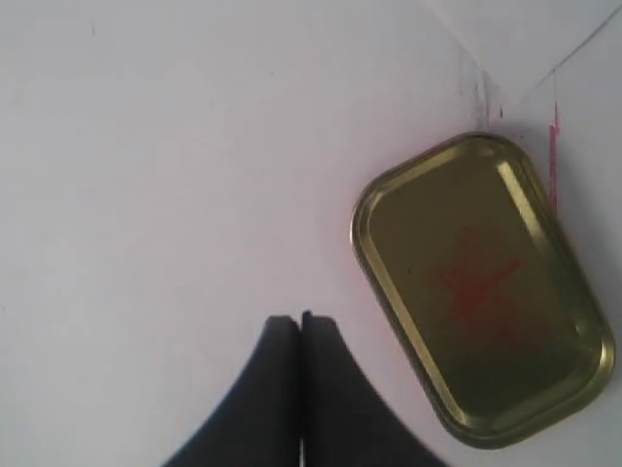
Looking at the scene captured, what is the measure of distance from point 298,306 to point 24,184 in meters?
0.127

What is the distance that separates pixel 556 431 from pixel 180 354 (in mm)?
173

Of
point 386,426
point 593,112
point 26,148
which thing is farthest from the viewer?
point 593,112

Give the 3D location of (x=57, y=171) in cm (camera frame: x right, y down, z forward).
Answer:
(-10.6, -2.6, 25.0)

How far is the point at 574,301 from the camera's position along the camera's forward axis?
278 millimetres

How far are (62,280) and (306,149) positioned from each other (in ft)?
0.385

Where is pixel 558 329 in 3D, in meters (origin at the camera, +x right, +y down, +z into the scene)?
(0.110, 0.042, 0.279)

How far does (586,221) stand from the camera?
0.276m

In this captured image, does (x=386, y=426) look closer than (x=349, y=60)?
Yes

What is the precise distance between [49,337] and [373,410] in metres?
0.211

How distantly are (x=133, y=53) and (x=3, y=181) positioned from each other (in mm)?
76

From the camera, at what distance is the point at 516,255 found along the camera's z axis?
10.75 inches

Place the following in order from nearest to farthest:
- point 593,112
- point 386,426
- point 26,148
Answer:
point 386,426 → point 26,148 → point 593,112

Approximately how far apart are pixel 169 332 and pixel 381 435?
19.8 centimetres

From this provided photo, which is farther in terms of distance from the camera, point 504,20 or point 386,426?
point 504,20

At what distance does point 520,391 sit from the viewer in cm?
28.1

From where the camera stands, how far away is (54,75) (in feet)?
0.807

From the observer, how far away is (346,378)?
0.304 feet

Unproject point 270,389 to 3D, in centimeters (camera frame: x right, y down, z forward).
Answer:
(-0.6, 2.3, 8.9)

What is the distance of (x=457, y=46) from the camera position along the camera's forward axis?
261 millimetres

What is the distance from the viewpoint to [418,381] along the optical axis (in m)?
0.278

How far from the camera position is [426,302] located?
0.272 meters
